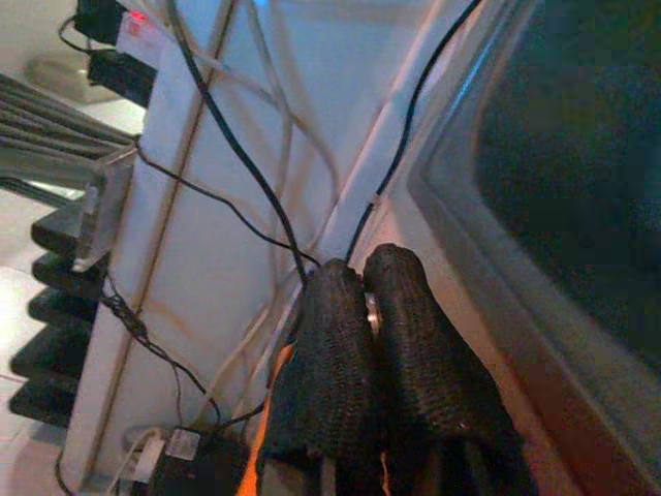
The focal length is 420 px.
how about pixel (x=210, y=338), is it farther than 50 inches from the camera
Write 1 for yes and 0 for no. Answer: 0
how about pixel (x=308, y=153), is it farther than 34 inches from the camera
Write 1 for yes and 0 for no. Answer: 0
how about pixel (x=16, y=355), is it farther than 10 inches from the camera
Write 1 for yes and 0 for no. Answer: 1
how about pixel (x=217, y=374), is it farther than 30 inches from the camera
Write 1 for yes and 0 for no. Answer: 0
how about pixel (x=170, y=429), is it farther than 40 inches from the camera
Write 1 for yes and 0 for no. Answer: 0
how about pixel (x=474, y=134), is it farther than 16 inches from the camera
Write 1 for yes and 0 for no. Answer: 0
